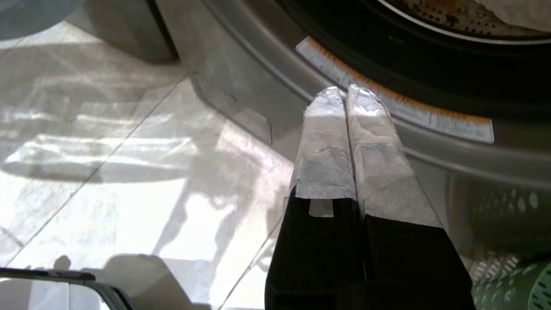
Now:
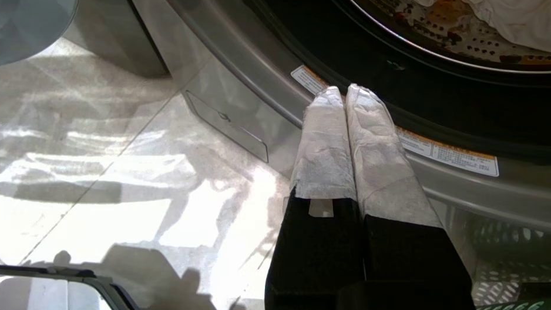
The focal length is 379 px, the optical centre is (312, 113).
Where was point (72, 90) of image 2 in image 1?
[82, 75]
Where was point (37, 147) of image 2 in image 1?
[48, 129]
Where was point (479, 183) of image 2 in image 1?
[476, 149]
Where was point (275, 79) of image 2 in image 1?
[281, 52]
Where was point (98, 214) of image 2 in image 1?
[107, 193]
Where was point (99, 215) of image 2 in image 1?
[107, 194]
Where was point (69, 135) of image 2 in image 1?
[79, 118]
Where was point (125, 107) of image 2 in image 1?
[133, 92]
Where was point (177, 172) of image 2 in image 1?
[183, 154]
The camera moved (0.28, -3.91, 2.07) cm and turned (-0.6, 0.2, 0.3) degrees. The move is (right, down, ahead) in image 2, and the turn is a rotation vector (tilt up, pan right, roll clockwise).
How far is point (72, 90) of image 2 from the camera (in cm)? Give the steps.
Match in image 1: (82, 75)
Lens distortion: small
Without the rotation = (82, 75) rotated by (0.6, -0.2, -0.3) degrees = (80, 72)
Shift in y = 72 - 90 = -18 px
Pixels from centre = 72 - 113 = -41 px
Depth = (focal length × move down - pixels from centre × move ahead) / shift = (379 × (-3.91) - (-41) × 2.07) / (-18) = (-1481.89 - (-84.87)) / (-18) = -1397.02 / (-18) = 77.6 cm
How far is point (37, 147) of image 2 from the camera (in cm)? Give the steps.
Match in image 1: (48, 129)
Lens distortion: small
Without the rotation = (48, 129) rotated by (0.6, -0.2, -0.3) degrees = (46, 126)
Shift in y = 126 - 147 = -21 px
Pixels from centre = 126 - 113 = 13 px
Depth = (focal length × move down - pixels from centre × move ahead) / shift = (379 × (-3.91) - 13 × 2.07) / (-21) = (-1481.89 - 26.91) / (-21) = -1508.8 / (-21) = 71.8 cm
